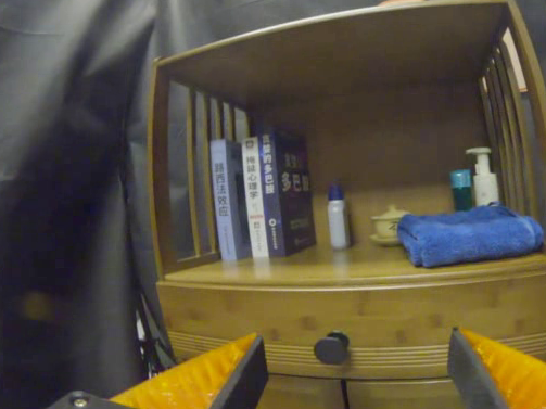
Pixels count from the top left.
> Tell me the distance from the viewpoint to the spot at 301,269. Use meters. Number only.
0.498
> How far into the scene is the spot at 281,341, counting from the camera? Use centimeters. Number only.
41.9
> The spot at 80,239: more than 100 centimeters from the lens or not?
No
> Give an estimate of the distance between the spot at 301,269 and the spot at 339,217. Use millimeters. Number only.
196
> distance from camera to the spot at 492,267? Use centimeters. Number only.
33.9
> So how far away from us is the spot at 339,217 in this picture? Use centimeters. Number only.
65.6
